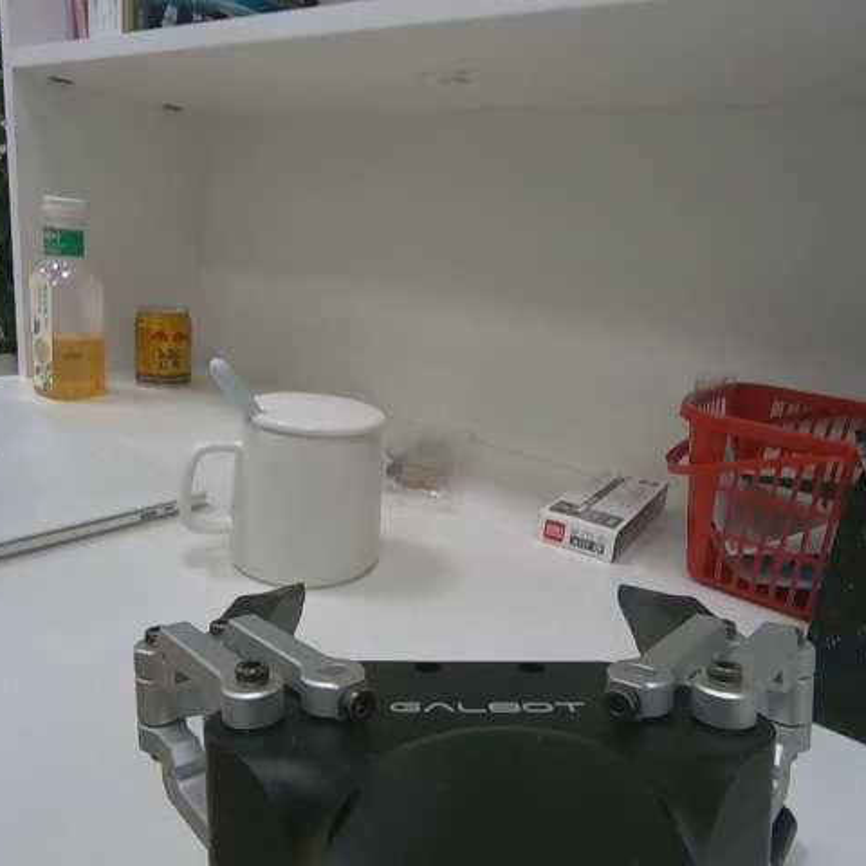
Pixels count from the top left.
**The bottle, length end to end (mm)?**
206 mm

